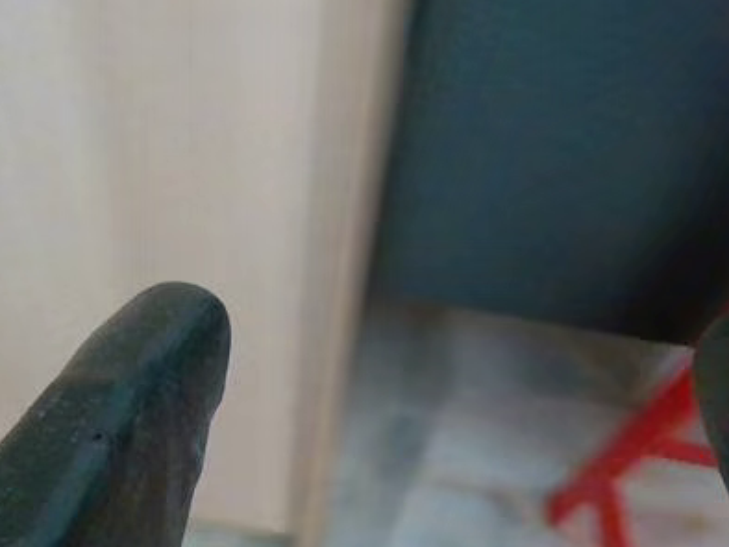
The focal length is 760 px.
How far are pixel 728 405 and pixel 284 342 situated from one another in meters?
0.362

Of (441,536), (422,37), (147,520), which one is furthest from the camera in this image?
(441,536)

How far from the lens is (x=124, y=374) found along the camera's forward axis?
77mm

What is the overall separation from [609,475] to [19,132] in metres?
0.582

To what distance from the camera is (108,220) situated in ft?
1.290

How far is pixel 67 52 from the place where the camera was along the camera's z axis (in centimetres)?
33.0

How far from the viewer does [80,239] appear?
40.5 cm

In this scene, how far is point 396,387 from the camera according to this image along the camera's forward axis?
33.91 inches

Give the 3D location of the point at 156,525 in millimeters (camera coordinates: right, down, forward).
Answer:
(-21, 26, 78)

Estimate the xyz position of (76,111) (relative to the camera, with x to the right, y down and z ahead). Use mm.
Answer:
(-129, -72, 350)

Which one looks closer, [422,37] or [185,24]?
[185,24]

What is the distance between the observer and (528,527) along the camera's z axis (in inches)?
30.25

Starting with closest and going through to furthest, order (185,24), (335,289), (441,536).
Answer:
(185,24)
(335,289)
(441,536)

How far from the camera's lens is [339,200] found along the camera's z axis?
36.5 cm

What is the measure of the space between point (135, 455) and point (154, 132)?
302mm

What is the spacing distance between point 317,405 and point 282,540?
0.941 ft

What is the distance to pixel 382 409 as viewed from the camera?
83.8 cm

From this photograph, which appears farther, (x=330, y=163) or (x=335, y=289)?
(x=335, y=289)

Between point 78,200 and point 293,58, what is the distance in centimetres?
14.2

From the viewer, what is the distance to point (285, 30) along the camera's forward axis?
12.20 inches

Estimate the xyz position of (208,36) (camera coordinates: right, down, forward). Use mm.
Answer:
(-63, -97, 316)

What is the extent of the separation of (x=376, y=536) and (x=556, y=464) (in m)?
0.227

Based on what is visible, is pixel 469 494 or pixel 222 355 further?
pixel 469 494
